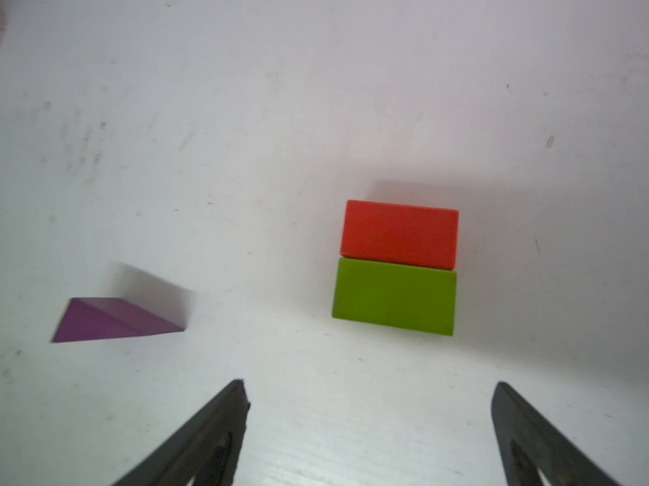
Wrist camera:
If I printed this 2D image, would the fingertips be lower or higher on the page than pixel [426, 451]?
higher
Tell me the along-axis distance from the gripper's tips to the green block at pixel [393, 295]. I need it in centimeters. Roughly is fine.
5 cm
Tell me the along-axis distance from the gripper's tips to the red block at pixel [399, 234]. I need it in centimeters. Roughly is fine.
7 cm
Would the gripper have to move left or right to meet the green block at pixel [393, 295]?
right
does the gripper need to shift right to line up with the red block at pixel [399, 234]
yes
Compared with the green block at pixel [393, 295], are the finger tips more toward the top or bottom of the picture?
bottom
